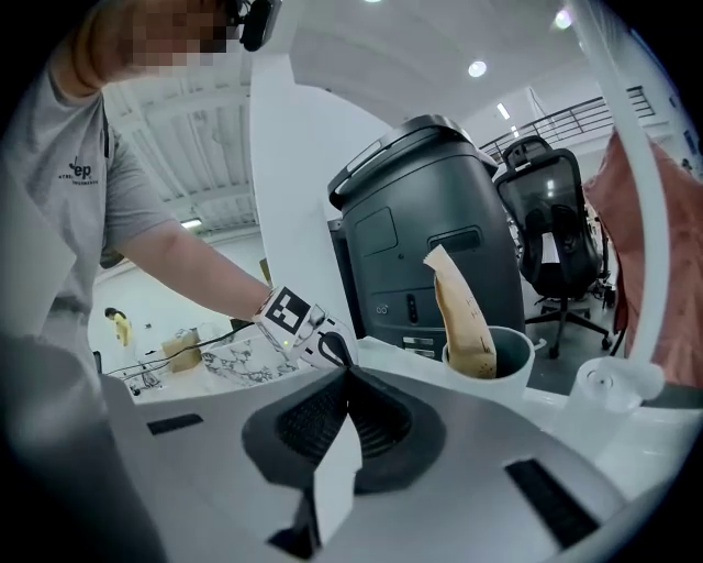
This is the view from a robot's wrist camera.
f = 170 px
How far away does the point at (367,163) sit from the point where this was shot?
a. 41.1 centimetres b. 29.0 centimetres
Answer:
a
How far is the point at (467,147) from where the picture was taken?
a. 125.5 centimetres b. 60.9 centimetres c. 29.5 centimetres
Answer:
c
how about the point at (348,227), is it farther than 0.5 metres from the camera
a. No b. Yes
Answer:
b
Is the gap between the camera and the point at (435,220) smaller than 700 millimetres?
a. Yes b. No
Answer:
a
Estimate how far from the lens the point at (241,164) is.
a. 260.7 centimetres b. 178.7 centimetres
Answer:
b
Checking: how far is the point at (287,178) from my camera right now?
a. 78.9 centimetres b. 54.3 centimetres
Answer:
b
